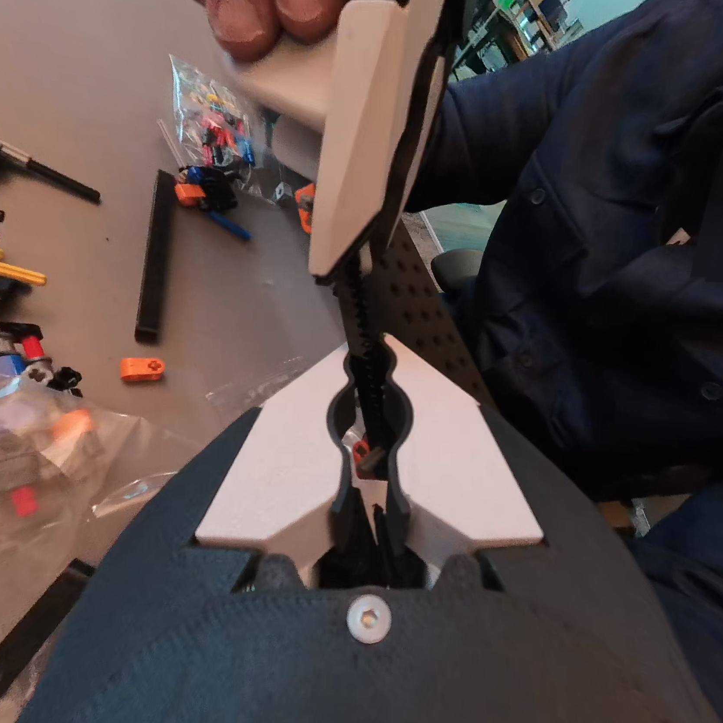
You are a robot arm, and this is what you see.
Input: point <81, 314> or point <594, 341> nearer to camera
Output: point <81, 314>
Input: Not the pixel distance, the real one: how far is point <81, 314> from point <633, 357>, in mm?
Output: 384 mm
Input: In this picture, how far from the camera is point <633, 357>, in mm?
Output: 298 mm
